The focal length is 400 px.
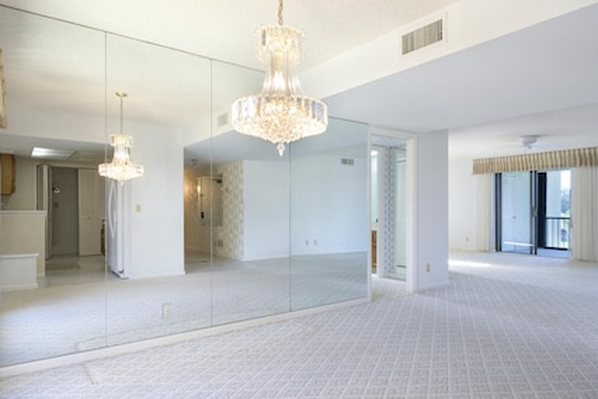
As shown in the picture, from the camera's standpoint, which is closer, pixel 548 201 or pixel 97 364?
pixel 97 364

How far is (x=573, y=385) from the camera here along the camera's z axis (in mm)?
2557

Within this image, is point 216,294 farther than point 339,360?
Yes

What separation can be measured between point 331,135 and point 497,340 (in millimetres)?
3287

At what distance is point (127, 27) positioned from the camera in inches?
145

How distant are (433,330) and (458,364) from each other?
91 cm

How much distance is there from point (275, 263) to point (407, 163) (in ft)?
8.60

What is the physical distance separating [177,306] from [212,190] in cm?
126

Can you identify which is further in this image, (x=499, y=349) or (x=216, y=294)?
(x=216, y=294)

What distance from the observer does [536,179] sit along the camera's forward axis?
34.5ft

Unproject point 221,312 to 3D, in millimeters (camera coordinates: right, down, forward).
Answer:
(-806, 1207, 4253)

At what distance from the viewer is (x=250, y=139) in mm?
4753

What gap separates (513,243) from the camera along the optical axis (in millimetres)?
11023

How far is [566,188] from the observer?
10.1m

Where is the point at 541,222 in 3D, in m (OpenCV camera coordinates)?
(6.94, 0.67, 10.75)

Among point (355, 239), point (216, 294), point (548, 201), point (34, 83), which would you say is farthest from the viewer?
point (548, 201)

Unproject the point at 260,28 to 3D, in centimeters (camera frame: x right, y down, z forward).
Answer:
(-25, -116, 283)

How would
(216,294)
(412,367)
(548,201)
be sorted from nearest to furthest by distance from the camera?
(412,367) < (216,294) < (548,201)

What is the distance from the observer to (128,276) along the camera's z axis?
3934 mm

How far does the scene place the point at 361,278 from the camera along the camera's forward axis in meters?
5.57

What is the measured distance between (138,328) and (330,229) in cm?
285

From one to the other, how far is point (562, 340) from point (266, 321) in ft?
9.75

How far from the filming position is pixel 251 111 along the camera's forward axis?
115 inches
